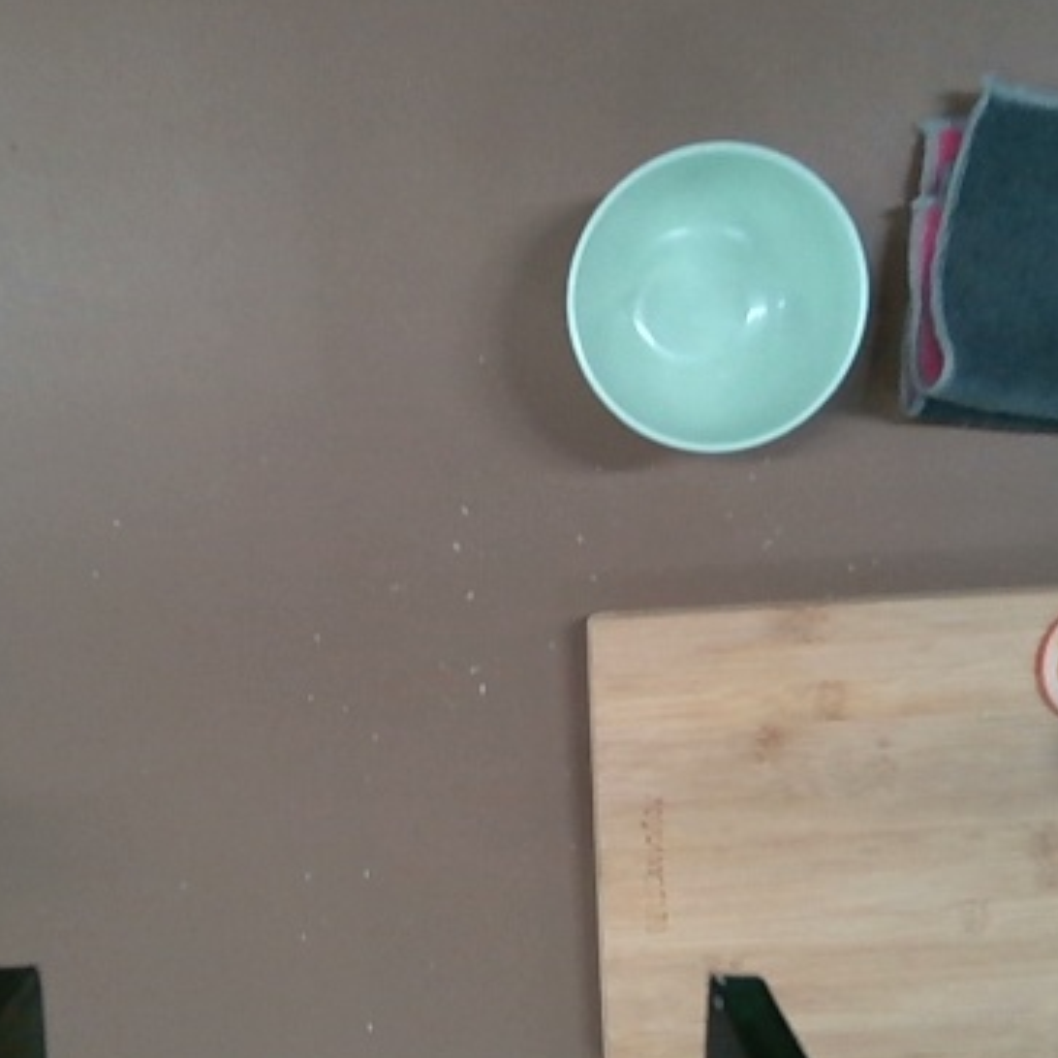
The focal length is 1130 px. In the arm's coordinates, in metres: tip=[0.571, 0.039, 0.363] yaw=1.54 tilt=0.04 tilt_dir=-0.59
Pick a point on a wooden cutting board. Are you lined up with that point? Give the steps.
Wooden cutting board: pixel (844, 783)
Spot straight below the gripper: (447, 600)
Offset right in the picture ~ 0.185 m
Offset up in the picture ~ -0.085 m
Picture right, in the arm's axes = (cos(yaw), sin(yaw)) = (cos(1.54), sin(1.54)) = (0.031, 1.000)
Picture up, in the arm's axes = (-sin(yaw), cos(yaw)) = (-1.000, 0.031)
Move = offset right * picture right + offset up * picture up = 0.185 * (0.031, 1.000) + (-0.085) * (-1.000, 0.031) = (0.091, 0.182) m
New position = tip + move = (0.571, 0.039) + (0.091, 0.182) = (0.662, 0.221) m
Length of the move = sqrt(0.091**2 + 0.182**2) = 0.203 m
Lined up (within 0.02 m)? 0.203 >= 0.02, so no
